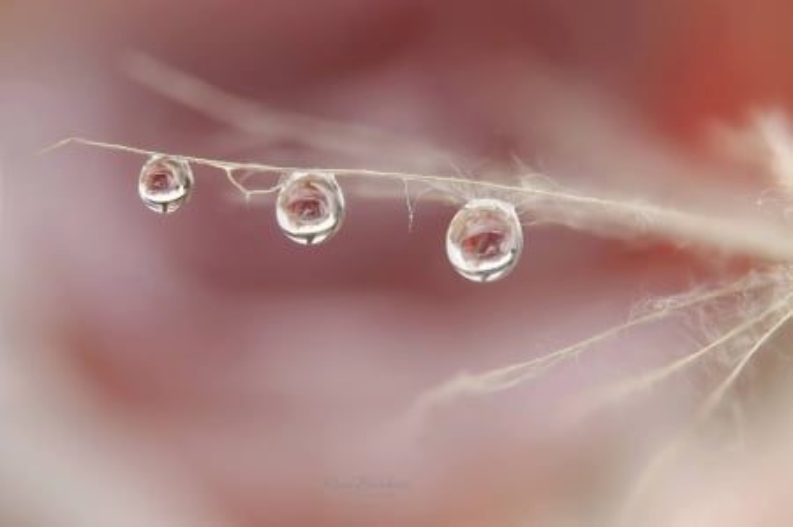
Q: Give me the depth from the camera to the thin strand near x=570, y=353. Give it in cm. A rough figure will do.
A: 4cm.
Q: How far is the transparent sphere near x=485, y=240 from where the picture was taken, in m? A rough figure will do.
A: 0.04m.
